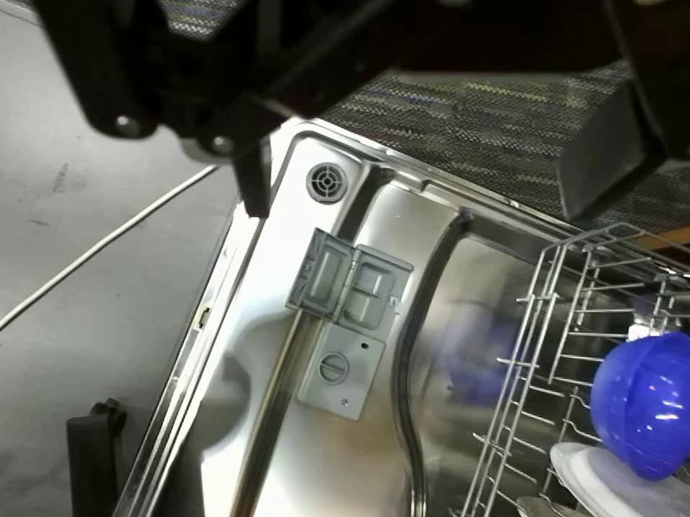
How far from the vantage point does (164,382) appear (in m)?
0.401

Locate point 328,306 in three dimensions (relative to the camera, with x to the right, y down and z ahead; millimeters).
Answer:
(-13, 38, 421)

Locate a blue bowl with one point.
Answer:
[652,406]

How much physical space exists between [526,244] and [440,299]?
0.082 m

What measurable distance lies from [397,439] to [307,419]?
75 millimetres

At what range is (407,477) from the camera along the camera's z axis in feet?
1.424

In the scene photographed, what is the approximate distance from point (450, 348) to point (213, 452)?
210 millimetres

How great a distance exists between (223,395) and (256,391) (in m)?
0.026

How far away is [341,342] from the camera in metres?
0.425

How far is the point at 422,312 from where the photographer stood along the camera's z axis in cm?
43.8

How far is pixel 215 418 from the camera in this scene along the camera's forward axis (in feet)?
1.359

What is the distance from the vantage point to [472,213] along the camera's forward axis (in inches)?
17.12

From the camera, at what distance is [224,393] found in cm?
41.4

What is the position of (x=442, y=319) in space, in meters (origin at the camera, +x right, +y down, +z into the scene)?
(0.079, 0.051, 0.441)

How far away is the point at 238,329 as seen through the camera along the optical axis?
16.23 inches
